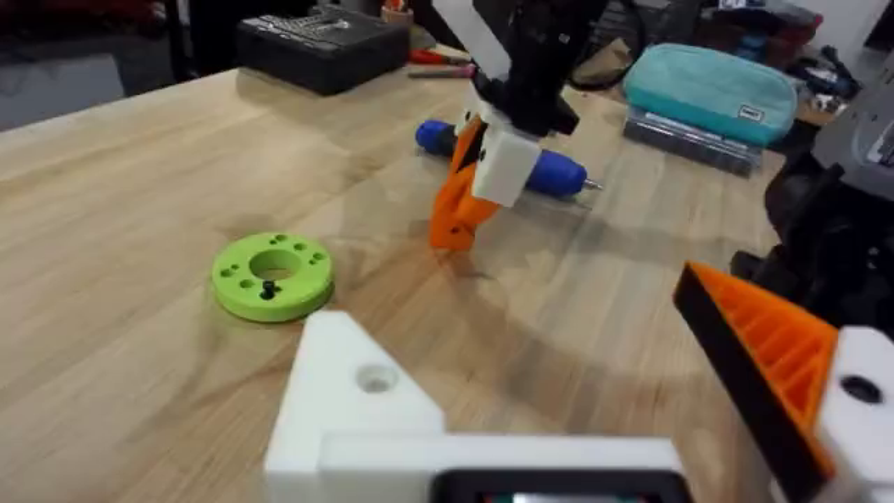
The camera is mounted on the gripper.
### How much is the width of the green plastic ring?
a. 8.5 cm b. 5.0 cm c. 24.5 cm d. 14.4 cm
a. 8.5 cm

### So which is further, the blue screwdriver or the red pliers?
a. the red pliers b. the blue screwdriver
a. the red pliers

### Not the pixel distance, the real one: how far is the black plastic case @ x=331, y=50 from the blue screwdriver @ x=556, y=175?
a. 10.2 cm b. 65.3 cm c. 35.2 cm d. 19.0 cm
c. 35.2 cm

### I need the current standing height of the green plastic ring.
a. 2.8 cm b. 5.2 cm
a. 2.8 cm

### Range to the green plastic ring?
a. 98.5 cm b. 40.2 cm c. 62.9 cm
b. 40.2 cm

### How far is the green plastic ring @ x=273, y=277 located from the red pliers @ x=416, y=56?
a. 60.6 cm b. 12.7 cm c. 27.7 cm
a. 60.6 cm

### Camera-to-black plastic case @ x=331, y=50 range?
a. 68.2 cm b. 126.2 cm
a. 68.2 cm

